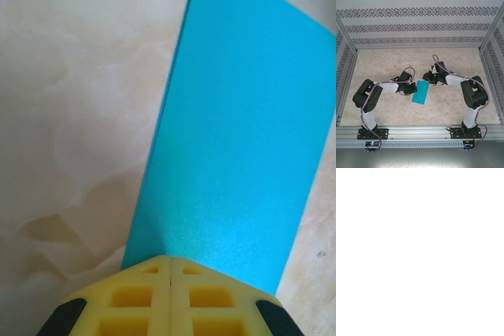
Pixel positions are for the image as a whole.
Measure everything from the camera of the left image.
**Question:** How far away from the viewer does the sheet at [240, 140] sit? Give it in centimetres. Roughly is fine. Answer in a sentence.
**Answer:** Its depth is about 11 cm.

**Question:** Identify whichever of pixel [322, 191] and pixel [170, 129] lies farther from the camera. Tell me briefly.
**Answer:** Probably pixel [322, 191].

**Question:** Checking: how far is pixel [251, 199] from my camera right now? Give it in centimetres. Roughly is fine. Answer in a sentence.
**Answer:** Its depth is about 12 cm.

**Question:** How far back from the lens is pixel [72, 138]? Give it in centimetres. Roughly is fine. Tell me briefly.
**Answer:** Depth: 7 cm.

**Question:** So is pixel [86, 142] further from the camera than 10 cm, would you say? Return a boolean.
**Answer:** False

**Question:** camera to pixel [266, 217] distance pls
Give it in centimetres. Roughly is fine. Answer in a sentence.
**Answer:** The camera is 13 cm from pixel [266, 217].

